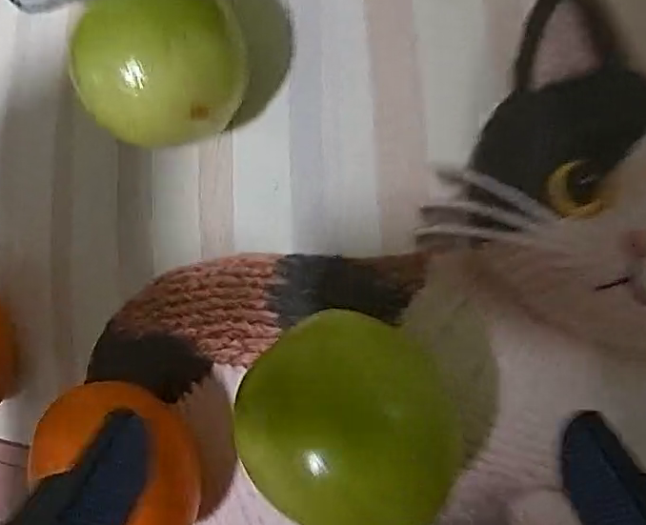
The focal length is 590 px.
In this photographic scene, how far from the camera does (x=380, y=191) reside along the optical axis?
0.574 ft

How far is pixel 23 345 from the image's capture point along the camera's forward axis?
23.8 cm

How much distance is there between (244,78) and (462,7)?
71 millimetres

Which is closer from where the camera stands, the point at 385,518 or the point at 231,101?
the point at 385,518

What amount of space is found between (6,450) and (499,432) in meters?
0.224

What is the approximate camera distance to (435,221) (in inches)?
6.61

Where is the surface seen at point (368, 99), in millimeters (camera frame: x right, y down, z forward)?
(14, -51, 178)

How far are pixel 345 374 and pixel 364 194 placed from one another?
66 mm

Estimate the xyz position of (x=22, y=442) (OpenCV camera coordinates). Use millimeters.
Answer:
(-140, 83, 238)

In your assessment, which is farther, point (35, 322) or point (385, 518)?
point (35, 322)

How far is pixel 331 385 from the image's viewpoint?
0.130 metres

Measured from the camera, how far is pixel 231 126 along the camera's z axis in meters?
0.198

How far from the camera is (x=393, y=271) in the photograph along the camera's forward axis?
0.172 meters

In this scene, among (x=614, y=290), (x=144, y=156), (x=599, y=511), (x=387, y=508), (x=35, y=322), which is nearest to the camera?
(x=599, y=511)

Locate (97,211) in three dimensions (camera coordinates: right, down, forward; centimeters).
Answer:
(-8.9, -2.0, 22.1)

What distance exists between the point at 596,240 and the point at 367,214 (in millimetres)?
68

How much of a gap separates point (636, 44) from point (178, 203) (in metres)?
0.160

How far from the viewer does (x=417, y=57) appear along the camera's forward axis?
0.172 metres

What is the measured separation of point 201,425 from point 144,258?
6.4cm

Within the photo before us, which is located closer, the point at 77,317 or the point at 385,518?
the point at 385,518

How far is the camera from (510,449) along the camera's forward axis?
0.511ft

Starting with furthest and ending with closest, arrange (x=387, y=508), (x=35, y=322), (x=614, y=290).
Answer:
(x=35, y=322), (x=614, y=290), (x=387, y=508)

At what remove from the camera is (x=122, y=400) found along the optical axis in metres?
0.174
